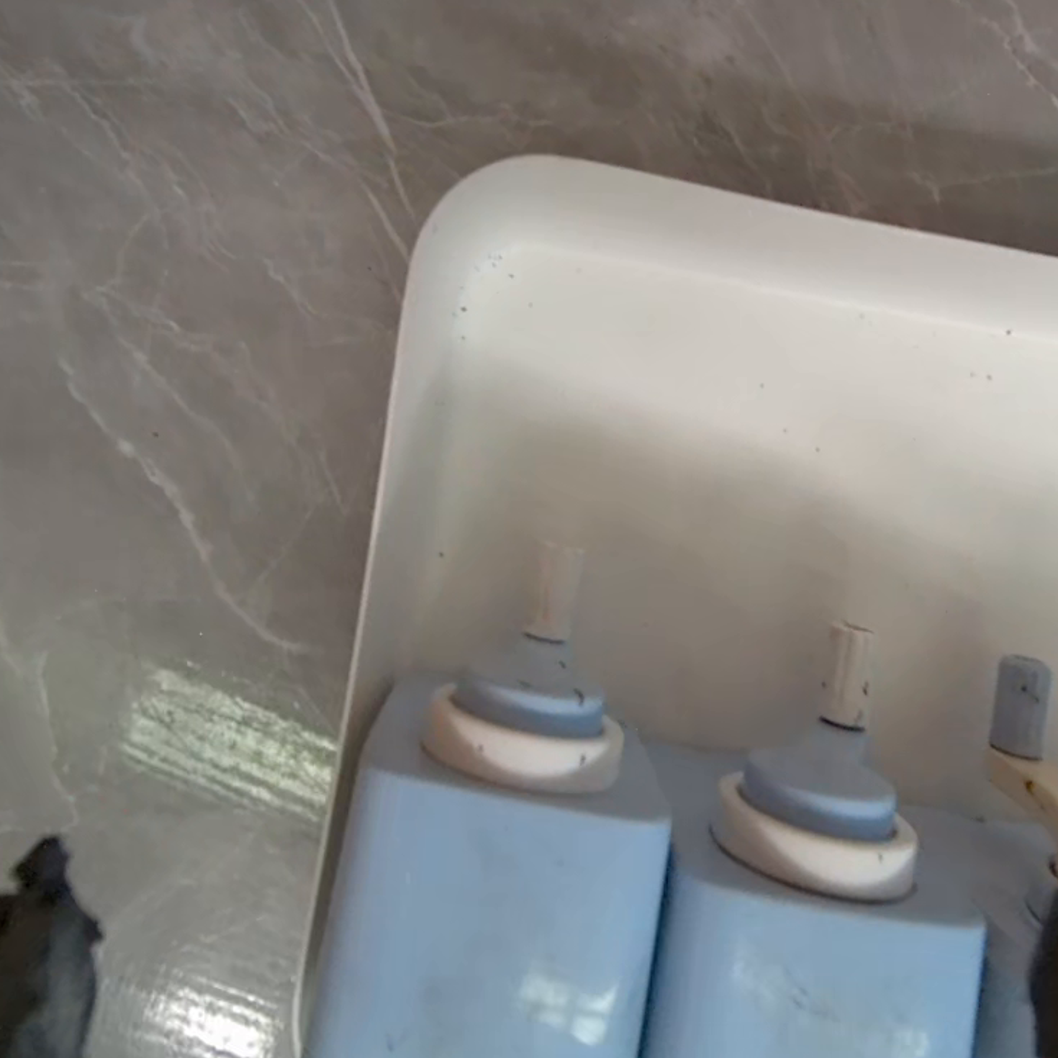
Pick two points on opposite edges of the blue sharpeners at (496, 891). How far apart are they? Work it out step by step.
True span ≈ 5.2 cm
Edge pixels: (335, 867), (659, 917)
Apparent span = √((659 - 335)² + (917 - 867)²) = 328 px
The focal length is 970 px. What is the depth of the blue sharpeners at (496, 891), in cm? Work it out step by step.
Distance from the camera = focal length · true span / apparent span = 970 · 5.2 / 328 = 15.4 cm
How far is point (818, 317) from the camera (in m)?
0.238
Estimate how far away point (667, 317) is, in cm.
23.5
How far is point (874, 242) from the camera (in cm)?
20.6
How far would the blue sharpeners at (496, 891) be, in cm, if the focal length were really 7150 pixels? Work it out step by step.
Distance from the camera = focal length · true span / apparent span = 7150 · 5.2 / 328 = 113.4 cm
